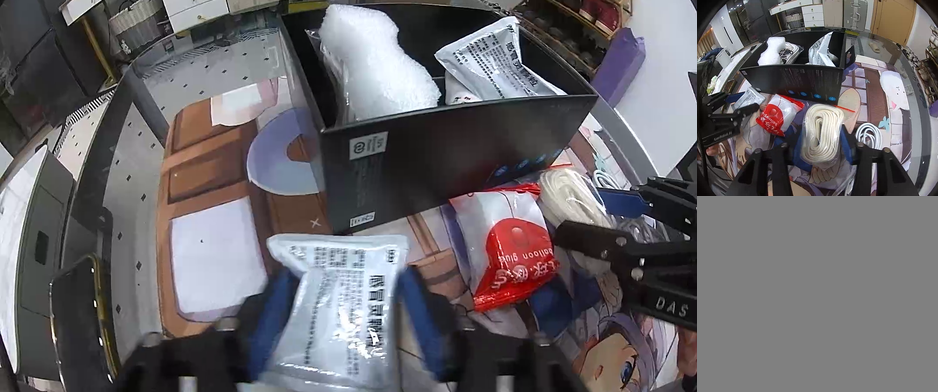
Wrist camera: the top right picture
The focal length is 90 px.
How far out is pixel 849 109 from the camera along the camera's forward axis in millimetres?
141

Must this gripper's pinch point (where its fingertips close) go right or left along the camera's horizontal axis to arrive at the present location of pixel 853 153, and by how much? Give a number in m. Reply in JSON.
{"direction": "right", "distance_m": 0.027}

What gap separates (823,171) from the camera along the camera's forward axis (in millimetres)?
101

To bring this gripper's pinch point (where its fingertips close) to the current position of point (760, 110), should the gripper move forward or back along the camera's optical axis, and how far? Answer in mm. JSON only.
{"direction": "forward", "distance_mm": 20}

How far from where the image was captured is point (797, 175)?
3.91 inches

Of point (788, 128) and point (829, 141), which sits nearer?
point (829, 141)

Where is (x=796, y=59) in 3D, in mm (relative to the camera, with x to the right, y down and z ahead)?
(-60, -105, 195)

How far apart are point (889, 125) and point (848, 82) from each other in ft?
0.351

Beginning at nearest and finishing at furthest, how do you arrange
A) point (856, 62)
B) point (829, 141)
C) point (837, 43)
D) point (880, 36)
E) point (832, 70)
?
point (832, 70), point (829, 141), point (837, 43), point (856, 62), point (880, 36)

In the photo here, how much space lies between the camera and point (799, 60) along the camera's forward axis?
0.195 m

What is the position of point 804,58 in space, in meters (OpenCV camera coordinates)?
(-0.042, -0.108, 0.197)

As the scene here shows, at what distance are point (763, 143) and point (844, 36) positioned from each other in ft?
0.727

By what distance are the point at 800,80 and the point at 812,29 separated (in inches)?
17.88

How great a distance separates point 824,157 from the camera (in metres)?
0.095

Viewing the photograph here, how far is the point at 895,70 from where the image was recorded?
0.179m

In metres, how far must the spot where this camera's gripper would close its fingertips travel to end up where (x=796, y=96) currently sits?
0.067

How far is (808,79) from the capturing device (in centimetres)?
10.2

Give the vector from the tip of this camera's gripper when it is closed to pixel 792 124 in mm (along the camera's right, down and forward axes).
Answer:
(-47, -5, 5)

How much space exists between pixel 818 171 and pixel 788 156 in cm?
6.4

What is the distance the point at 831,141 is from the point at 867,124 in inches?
2.28

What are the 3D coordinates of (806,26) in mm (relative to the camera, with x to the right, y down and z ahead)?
(-274, -1337, 1162)

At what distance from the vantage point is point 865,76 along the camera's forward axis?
0.556 ft

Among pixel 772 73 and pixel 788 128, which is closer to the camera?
pixel 772 73

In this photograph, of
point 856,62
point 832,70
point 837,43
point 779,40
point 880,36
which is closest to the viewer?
point 832,70

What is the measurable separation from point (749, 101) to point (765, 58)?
100mm

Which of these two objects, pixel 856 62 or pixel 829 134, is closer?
pixel 829 134

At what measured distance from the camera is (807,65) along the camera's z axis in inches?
3.28
